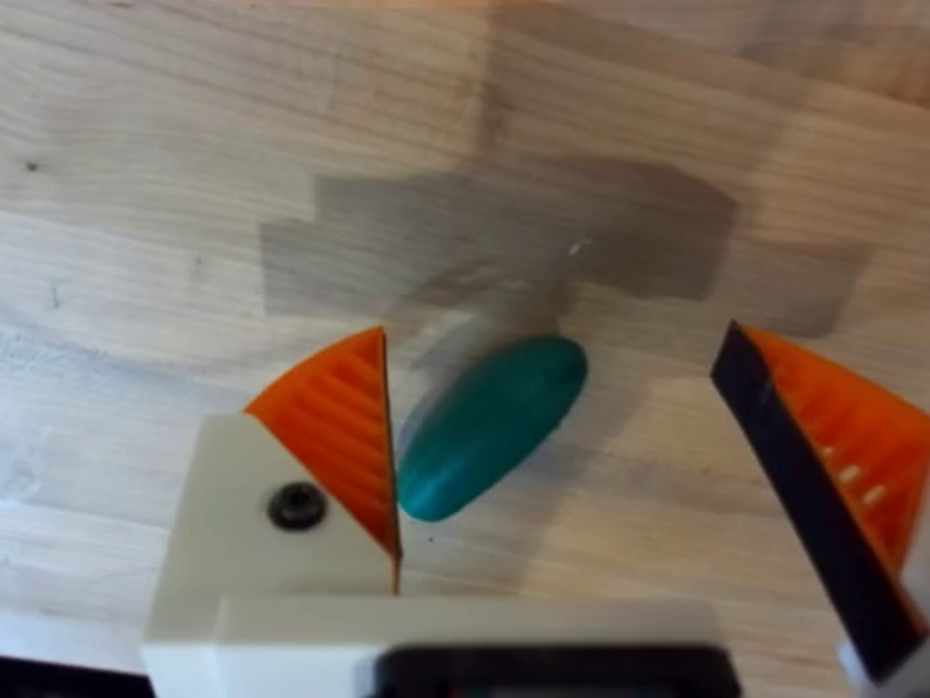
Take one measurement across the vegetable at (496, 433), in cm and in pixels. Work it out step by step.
Actual size ≈ 3.4 cm
Edges: (449, 385), (524, 461)
Size in pixels = √((524 - 449)² + (461 - 385)²) = 107 px
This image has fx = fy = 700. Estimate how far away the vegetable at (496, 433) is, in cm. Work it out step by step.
Depth = focal length × actual size / size in pixels = 700 × 3.4 / 107 = 22.2 cm
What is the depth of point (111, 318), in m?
0.228
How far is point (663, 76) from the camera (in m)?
0.182
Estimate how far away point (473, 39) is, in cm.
17.8
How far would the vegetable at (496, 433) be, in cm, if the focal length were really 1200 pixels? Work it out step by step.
Depth = focal length × actual size / size in pixels = 1200 × 3.4 / 107 = 38.1 cm
